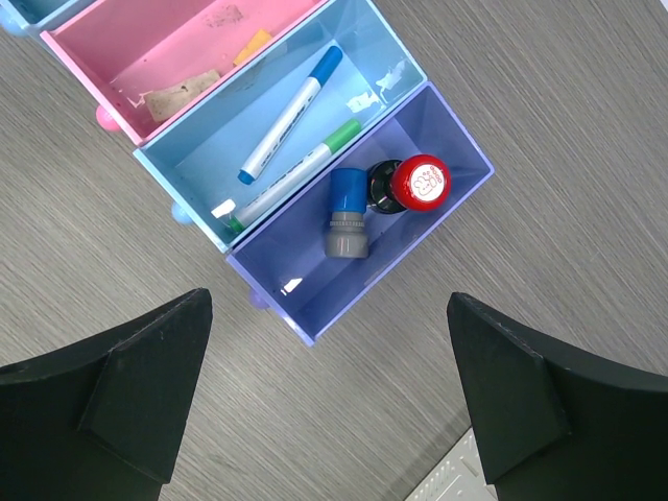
do i go right to grab the blue cap at (347, 183)? True or false?
true
remaining TCP advance to the blue cap at (347, 183)? Give it in centimeters. Number only.
14.1
Is the pink bin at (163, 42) found on the right side of the jaws from the camera's view? True or false?
false
